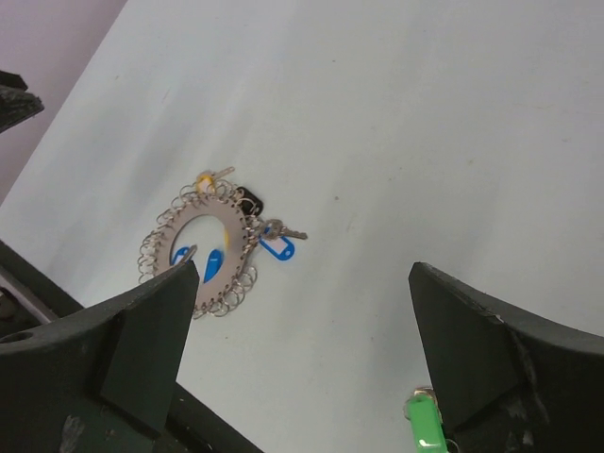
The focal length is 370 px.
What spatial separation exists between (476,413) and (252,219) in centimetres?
34.5

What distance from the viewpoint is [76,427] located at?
7.3cm

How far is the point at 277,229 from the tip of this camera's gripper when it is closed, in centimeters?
25.5

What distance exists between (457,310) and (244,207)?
346 millimetres

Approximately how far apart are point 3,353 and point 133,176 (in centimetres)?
50.7

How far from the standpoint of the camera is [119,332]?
0.289 ft

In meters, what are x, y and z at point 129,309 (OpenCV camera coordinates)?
(-0.046, 0.021, 0.095)

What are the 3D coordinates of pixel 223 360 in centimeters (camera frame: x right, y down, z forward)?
(-8.6, 13.7, 37.9)

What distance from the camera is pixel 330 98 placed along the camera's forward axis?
1.426ft

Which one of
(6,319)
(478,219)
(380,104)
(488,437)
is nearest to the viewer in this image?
(488,437)

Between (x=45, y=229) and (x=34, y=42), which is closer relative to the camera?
(x=45, y=229)

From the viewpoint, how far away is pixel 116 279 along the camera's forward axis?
471 mm

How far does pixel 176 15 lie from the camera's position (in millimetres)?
608

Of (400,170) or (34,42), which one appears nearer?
(400,170)

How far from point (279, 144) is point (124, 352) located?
37.4 centimetres

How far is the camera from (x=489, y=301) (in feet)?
0.330

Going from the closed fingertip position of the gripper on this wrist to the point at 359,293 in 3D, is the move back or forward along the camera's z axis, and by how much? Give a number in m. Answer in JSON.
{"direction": "forward", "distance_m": 0.199}

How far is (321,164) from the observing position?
41.1 centimetres

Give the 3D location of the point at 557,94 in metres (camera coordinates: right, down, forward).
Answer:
(0.233, -0.124, 0.338)

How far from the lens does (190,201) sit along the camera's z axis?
1.520 feet

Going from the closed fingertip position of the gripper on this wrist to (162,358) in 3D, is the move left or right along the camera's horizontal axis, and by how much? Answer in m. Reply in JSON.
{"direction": "left", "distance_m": 0.043}

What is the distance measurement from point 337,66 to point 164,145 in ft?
0.854

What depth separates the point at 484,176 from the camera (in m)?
0.339

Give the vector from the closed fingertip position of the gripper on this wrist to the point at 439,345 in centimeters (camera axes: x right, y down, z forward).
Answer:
(4.4, 2.1, -3.1)

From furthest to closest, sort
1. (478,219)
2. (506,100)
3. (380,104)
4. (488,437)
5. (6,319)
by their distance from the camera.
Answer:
(6,319)
(380,104)
(506,100)
(478,219)
(488,437)

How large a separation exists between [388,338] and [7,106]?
0.342 metres

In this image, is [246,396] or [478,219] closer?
[478,219]
